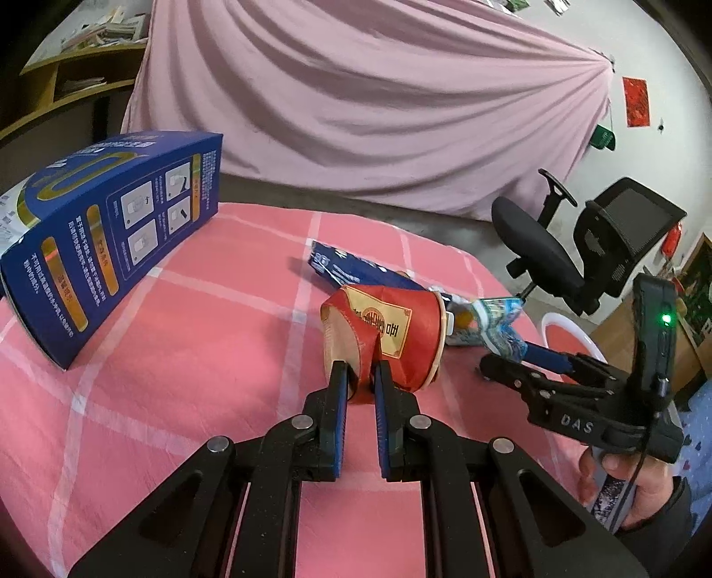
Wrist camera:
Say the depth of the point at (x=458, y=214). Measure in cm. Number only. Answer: 106.4
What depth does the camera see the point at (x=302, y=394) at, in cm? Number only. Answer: 13.5
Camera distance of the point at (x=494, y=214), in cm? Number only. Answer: 81.5
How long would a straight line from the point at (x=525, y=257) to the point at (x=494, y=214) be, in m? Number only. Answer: 0.247
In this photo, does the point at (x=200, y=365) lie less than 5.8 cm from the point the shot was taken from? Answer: No.
